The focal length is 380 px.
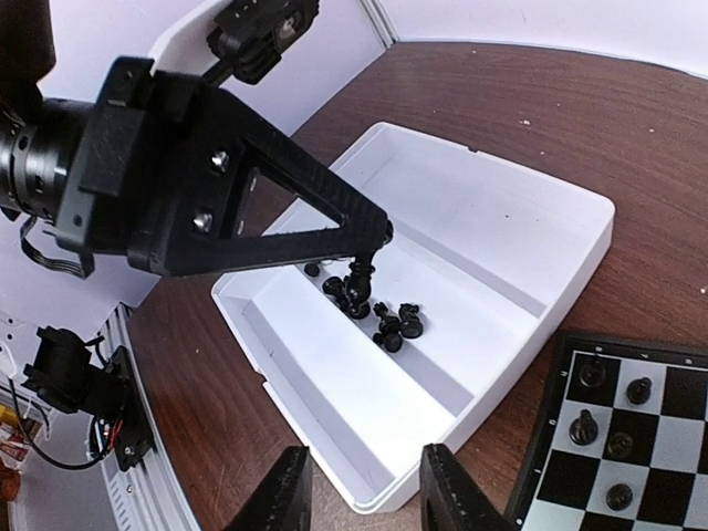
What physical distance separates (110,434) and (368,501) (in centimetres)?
37.2

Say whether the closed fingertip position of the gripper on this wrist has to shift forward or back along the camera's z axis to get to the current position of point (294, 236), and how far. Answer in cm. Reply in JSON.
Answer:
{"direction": "forward", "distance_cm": 3.4}

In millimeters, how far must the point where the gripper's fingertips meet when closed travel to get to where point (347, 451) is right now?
186

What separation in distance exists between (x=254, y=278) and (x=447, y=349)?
8.75 inches

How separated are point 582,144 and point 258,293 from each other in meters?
0.37

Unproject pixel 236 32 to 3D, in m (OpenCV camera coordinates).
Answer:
(-0.050, -0.093, 0.127)

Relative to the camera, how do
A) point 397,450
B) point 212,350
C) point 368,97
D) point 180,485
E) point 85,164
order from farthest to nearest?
point 368,97
point 212,350
point 180,485
point 397,450
point 85,164

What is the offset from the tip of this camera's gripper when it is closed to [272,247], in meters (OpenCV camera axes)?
(-0.030, -0.060, 0.030)

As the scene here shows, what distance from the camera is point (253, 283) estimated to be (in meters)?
0.40

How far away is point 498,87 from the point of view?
1.376 feet

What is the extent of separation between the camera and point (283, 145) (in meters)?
0.12

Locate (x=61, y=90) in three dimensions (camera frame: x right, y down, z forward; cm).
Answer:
(-42.8, -24.7, 38.0)

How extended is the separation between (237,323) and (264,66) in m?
0.26

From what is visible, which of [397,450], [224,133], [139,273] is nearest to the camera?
[224,133]

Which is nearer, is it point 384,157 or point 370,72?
point 384,157

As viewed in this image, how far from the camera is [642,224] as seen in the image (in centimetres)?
24.2

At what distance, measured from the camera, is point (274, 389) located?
27.2 centimetres

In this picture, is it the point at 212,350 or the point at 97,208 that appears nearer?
the point at 97,208

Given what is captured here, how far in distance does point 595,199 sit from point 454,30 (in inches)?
19.32

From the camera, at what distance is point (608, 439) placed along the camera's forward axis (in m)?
0.17

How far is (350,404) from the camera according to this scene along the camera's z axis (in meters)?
0.28

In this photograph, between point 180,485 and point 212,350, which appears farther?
point 212,350

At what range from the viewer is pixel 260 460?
0.29m

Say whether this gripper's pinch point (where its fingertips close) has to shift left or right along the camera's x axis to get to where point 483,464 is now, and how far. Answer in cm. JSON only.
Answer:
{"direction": "right", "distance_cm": 7.9}

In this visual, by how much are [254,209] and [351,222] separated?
1.347 ft

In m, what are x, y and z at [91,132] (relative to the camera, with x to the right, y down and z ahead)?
(-0.080, -0.039, 0.087)

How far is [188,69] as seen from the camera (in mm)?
130
